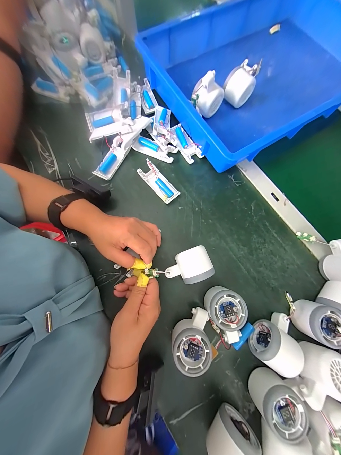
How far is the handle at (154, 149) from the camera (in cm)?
33.8
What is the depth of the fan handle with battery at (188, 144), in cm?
34.4
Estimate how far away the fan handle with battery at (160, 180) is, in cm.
32.2
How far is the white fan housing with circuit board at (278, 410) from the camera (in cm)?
22.4
